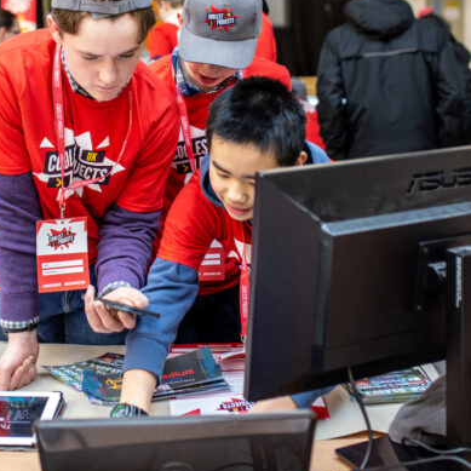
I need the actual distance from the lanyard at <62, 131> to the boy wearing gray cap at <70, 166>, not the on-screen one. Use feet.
0.3 feet.
